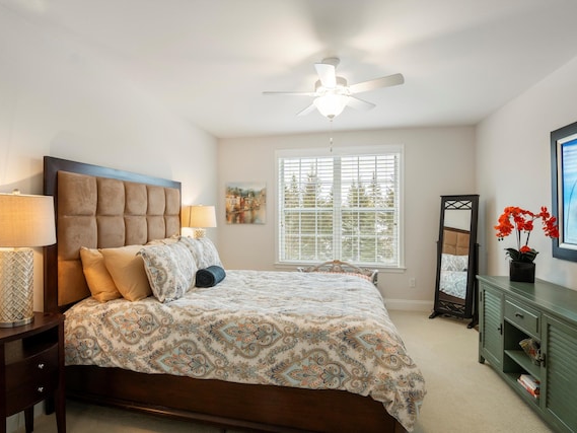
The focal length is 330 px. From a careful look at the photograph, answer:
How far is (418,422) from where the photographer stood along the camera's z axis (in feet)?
7.30

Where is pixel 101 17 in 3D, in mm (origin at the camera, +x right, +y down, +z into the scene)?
(-1186, -1262, 2048)

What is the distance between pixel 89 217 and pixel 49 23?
4.36 feet

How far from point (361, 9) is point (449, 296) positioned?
12.0 feet

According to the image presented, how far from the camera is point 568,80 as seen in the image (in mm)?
2730

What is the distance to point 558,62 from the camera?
2.73 m

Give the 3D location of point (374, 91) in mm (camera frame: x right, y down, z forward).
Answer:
(867, -1258, 3354)

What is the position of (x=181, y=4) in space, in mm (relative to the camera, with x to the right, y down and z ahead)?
(-639, -1258, 1932)

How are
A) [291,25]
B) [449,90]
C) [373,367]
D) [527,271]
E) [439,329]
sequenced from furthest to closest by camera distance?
[439,329], [449,90], [527,271], [291,25], [373,367]

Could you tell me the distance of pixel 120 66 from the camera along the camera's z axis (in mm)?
2714

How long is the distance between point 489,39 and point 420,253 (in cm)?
296

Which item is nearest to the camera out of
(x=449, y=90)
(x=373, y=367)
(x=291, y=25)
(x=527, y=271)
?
(x=373, y=367)

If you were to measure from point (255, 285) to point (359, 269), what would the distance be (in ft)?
6.41

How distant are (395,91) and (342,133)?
1.55 m

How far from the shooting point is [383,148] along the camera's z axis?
4763 millimetres

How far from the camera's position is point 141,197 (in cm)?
305

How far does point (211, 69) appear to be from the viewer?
2771mm

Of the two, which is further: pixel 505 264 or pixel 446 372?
pixel 505 264

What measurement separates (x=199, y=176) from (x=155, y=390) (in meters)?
3.00

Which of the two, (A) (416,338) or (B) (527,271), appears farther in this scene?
(A) (416,338)

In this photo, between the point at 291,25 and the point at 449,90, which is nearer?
the point at 291,25

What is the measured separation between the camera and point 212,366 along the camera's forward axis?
197cm

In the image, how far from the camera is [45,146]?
7.31 ft
